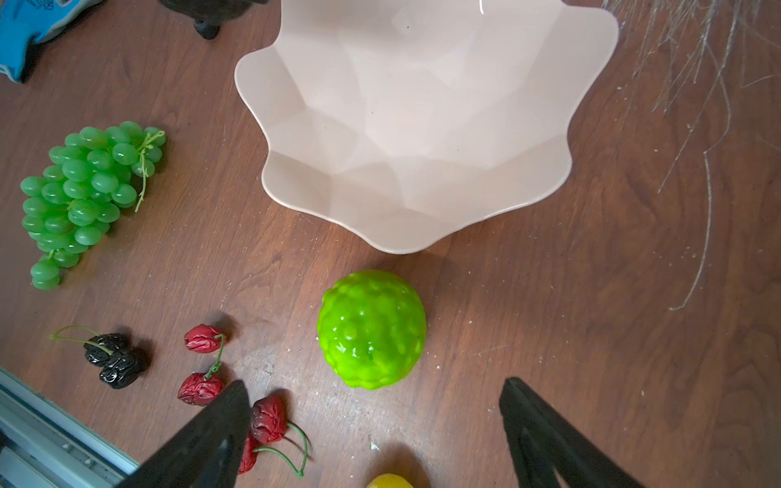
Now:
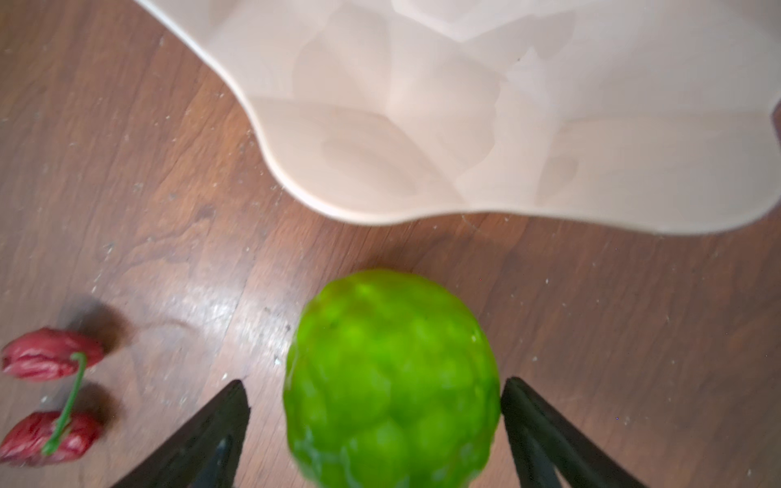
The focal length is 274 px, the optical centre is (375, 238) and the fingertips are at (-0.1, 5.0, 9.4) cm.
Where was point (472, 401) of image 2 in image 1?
[395, 311]
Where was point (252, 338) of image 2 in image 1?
[303, 326]
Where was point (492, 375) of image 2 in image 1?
[413, 308]
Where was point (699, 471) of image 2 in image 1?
[603, 394]
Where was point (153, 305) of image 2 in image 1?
[250, 311]
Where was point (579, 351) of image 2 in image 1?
[498, 314]
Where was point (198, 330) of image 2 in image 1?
[274, 323]
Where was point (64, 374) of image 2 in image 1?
[212, 347]
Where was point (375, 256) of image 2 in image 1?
[366, 268]
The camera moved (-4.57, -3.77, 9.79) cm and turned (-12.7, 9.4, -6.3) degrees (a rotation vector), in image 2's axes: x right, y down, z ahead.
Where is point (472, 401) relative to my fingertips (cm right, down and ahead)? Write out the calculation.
Same point in image 1: (395, 311)
Lens distortion: small
Without the rotation = (395, 311) rotated by (12.7, -9.4, 6.3) degrees = (345, 248)
Parallax in y = 248 - 401 = -153 px
Pixels from centre = 248 - 238 = 10 px
Depth = (focal length * move down - pixels from centre * move ahead) / parallax = (274 * (-3.77) - 10 * 9.79) / (-153) = (-1032.98 - 97.9) / (-153) = -1130.88 / (-153) = 7.4 cm
Right of the camera ≈ 2.6 cm
Down from the camera ≈ 4.1 cm
From the fingertips = (right, down, depth) - fingertips = (2.6, 4.1, 7.4) - (-0.1, 5.0, 9.4) = (2.7, -0.9, -2.0) cm
Is that point where the fingertips would close? maybe
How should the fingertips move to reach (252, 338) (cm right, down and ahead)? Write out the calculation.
Same point in image 1: (303, 326)
Lens distortion: small
Without the rotation = (303, 326) rotated by (12.7, -9.4, 6.3) degrees = (250, 255)
Parallax in y = 255 - 338 = -83 px
Pixels from centre = 255 - 238 = 17 px
Depth = (focal length * move down - pixels from centre * move ahead) / parallax = (274 * (-3.77) - 17 * 9.79) / (-83) = (-1032.98 - 166.43) / (-83) = -1199.41 / (-83) = 14.5 cm
Right of the camera ≈ -6.5 cm
Down from the camera ≈ 5.0 cm
From the fingertips = (right, down, depth) - fingertips = (-6.5, 5.0, 14.5) - (-0.1, 5.0, 9.4) = (-6.4, 0.0, 5.1) cm
Is that point where the fingertips would close? no
